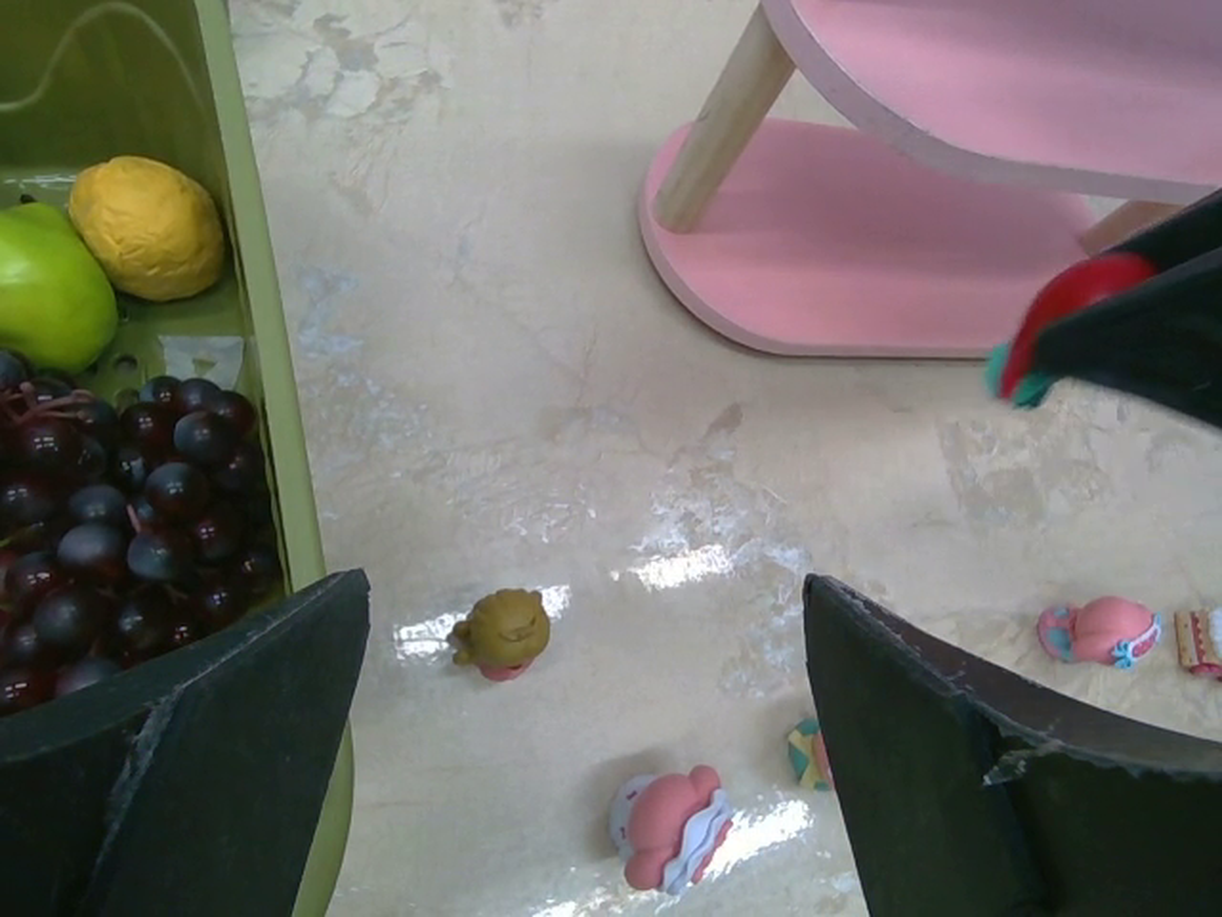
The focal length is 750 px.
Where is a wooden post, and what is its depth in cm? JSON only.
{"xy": [757, 71], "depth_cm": 34.9}
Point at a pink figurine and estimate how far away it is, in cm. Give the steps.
Position in the image: (1110, 631)
Endpoints: (1095, 661), (1102, 598)
Size in pixels = √((1102 − 1095)² + (661 − 598)²) = 63 px
Actual size ≈ 3.7 cm
Distance = focal length × actual size / size in pixels = 750 × 3.7 / 63 = 44.0 cm
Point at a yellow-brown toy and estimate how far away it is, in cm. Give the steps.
Position in the image: (503, 635)
Endpoints: (473, 663), (541, 596)
Size in pixels = √((541 − 473)² + (663 − 596)²) = 95 px
Actual size ≈ 4.3 cm
Distance = focal length × actual size / size in pixels = 750 × 4.3 / 95 = 33.9 cm
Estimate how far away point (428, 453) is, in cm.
39.1
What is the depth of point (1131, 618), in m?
0.426
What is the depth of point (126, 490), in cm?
28.2
